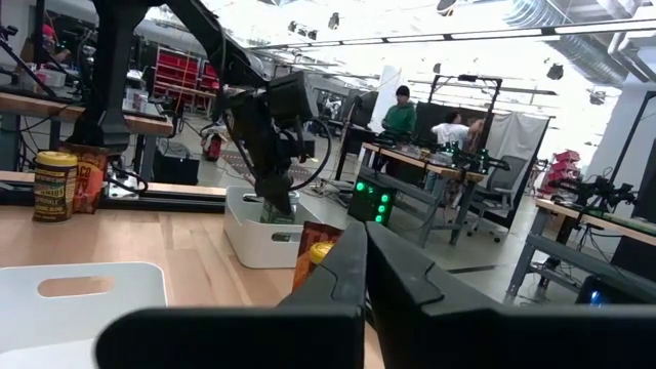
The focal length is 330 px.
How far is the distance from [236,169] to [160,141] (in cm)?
200.1

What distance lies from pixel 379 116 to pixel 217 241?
13.138ft

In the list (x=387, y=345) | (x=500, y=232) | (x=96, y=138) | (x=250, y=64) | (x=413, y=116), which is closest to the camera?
(x=387, y=345)

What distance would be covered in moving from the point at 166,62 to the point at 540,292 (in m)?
5.234

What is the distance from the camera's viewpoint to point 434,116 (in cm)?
419.9

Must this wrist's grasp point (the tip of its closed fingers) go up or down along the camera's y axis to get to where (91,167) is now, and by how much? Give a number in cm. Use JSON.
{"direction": "up", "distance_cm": 4.4}

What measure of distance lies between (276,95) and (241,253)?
0.856 feet

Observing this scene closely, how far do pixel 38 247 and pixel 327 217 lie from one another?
3.228m

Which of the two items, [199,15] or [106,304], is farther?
[199,15]

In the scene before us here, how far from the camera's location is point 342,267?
73mm

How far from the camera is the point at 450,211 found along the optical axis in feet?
13.051

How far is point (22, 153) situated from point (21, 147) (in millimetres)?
39

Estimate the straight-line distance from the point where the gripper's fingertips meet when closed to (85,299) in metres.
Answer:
0.333

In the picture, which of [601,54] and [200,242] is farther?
[601,54]

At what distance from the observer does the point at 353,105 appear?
4.307m

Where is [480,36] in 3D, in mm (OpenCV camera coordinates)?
(2083, -1986, 4491)

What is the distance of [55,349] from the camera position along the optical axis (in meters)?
0.308

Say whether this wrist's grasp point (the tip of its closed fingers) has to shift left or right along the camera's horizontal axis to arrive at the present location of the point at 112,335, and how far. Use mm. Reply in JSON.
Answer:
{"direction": "left", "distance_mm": 32}

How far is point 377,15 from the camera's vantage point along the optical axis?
521.6cm

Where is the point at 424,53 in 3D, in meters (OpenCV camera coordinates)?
(1.566, -2.058, 5.304)

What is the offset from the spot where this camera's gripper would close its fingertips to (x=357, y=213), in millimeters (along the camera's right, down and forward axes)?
(339, 342, 3746)

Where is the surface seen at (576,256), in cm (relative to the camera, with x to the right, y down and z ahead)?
(195.3, 58.2, 257.8)

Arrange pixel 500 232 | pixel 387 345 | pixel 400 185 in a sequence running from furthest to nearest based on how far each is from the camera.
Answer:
pixel 500 232 > pixel 400 185 > pixel 387 345

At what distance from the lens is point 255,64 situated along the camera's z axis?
520mm

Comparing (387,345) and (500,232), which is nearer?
(387,345)

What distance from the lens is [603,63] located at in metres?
4.371

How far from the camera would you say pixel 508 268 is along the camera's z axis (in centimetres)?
342.7
